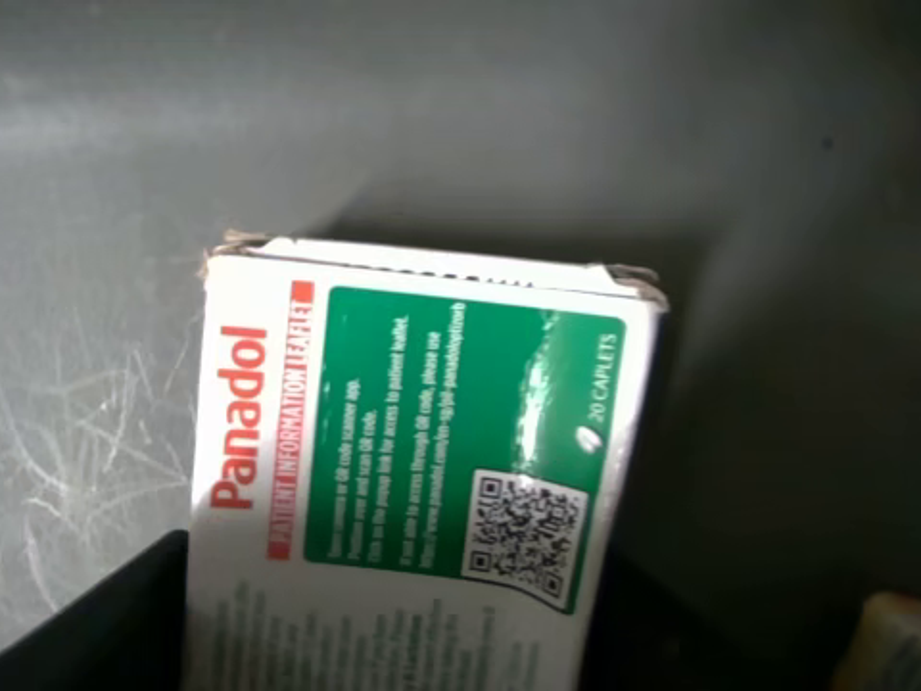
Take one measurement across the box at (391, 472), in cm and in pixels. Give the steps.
Actual size ≈ 4.9 cm
Edge pixels: (194, 460), (621, 487)
Size in pixels = √((621 − 194)² + (487 − 460)²) = 428 px
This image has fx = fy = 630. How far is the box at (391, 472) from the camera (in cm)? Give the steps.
Distance from the camera = focal length × actual size / size in pixels = 630 × 4.9 / 428 = 7.2 cm
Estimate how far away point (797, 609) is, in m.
0.092
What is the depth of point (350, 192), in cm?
8.9
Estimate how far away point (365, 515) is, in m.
0.074
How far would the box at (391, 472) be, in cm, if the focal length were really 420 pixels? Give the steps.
Distance from the camera = focal length × actual size / size in pixels = 420 × 4.9 / 428 = 4.8 cm
